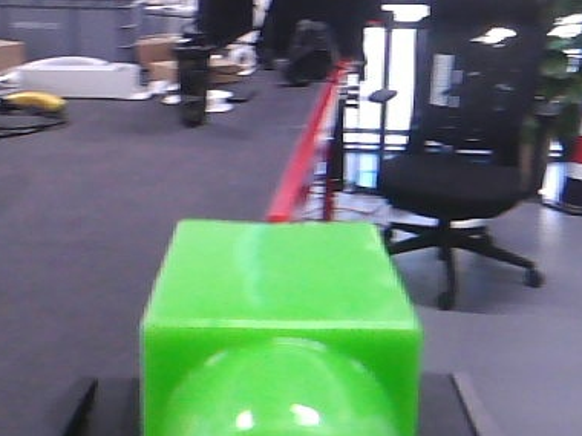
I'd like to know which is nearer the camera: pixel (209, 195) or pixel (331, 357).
pixel (331, 357)
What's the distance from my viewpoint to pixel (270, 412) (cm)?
approx. 8.2 cm
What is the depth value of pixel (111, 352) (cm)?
approx. 77.7 cm
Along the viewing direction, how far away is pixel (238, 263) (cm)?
approx. 11.0 cm
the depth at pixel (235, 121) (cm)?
approx. 171.8 cm
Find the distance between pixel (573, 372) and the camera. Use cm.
approx. 220.4 cm
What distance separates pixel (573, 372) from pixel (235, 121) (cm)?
approx. 122.4 cm
